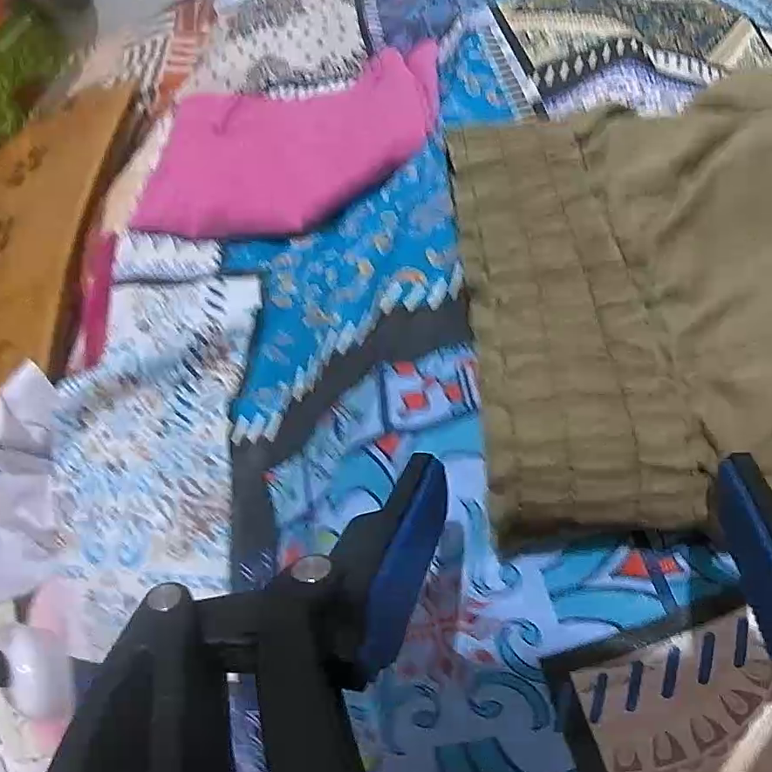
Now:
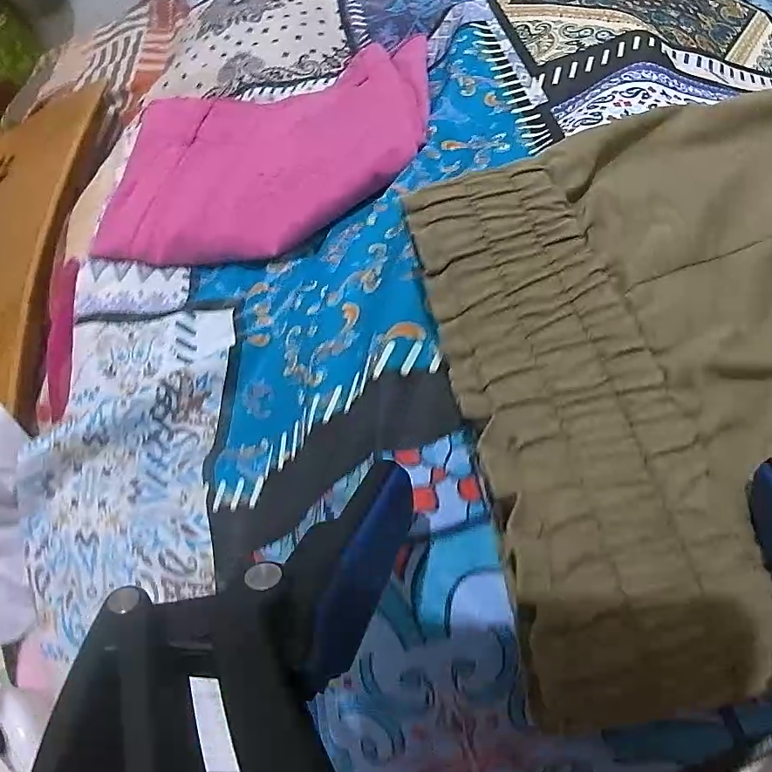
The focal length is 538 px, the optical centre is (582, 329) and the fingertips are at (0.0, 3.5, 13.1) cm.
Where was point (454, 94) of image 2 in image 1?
[460, 93]
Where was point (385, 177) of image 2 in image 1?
[397, 163]
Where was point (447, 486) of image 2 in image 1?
[436, 390]
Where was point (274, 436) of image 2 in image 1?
[291, 375]
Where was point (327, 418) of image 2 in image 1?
[342, 351]
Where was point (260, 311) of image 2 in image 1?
[283, 278]
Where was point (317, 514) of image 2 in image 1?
[326, 430]
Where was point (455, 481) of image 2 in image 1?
[443, 386]
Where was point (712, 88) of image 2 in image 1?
[688, 87]
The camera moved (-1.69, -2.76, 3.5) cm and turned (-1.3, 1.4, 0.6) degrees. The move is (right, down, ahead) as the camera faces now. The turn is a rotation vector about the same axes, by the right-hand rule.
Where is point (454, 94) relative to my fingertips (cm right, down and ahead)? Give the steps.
Match in image 1: (460, 93)
Lens distortion: too large to triangulate
Depth ≈ 29.1 cm
Right of the camera ≈ -7.6 cm
Down from the camera ≈ -14.0 cm
From the fingertips = (right, down, depth) - fingertips = (-7.6, -14.0, 29.1) - (0.0, 3.5, 13.1) = (-7.6, -17.5, 16.0) cm
Between the fingers? no
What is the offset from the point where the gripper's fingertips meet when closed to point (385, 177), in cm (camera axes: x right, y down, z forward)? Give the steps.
Match in image 1: (397, 163)
Lens distortion: too large to triangulate
Depth ≈ 27.4 cm
Right of the camera ≈ -10.9 cm
Down from the camera ≈ -8.4 cm
From the fingertips = (right, down, depth) - fingertips = (-10.9, -8.4, 27.4) - (0.0, 3.5, 13.1) = (-10.9, -11.9, 14.3) cm
Between the fingers? no
